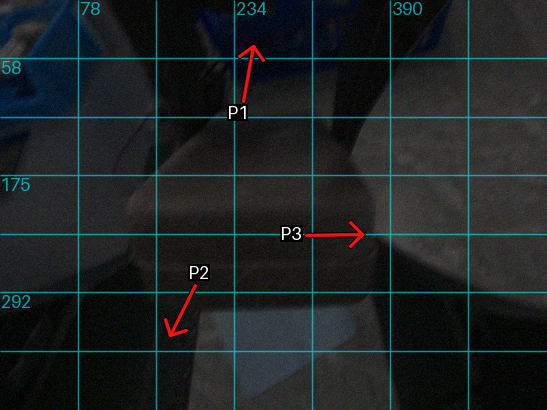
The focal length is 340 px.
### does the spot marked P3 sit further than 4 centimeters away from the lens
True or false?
true

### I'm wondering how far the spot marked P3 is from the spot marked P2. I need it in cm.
36.6 centimeters

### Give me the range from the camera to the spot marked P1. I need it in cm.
51.1 centimeters

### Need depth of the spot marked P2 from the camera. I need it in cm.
38.7 centimeters

